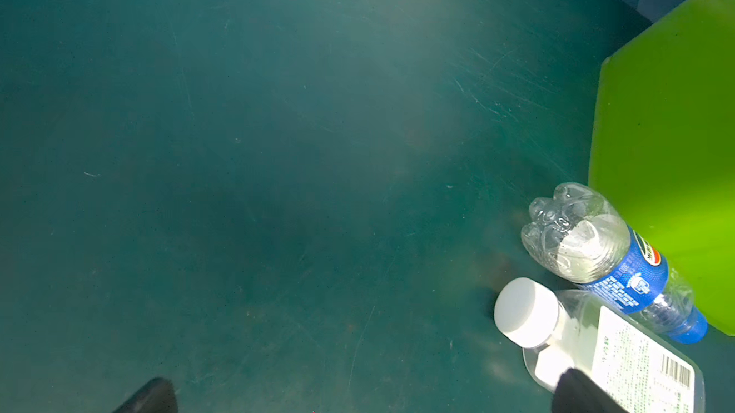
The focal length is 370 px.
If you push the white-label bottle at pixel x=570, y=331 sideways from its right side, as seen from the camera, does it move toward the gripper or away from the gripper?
toward the gripper
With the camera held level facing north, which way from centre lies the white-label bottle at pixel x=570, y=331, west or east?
east
